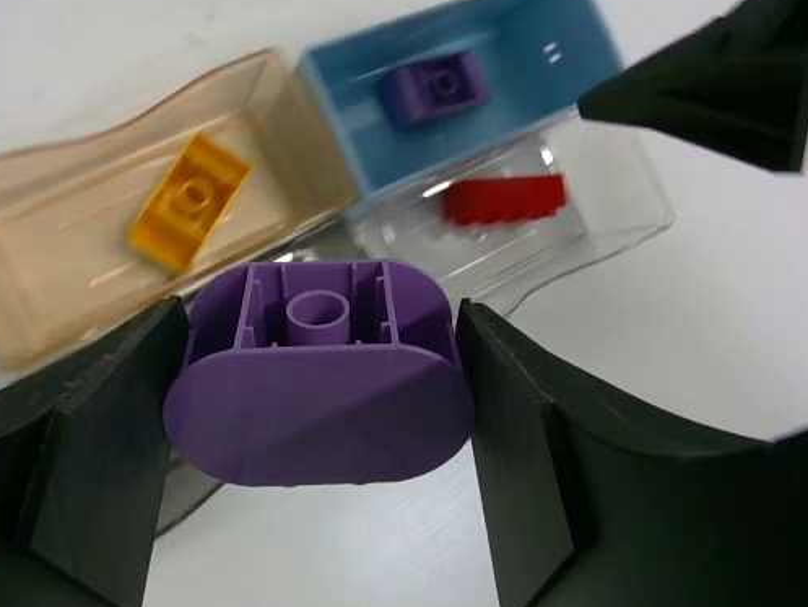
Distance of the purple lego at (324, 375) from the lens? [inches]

4.6in

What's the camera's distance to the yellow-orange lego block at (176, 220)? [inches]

11.1in

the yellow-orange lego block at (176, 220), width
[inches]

1.2in

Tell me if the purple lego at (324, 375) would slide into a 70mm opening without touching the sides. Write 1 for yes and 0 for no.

1

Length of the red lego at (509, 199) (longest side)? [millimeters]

69mm

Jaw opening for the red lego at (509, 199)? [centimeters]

2.4cm

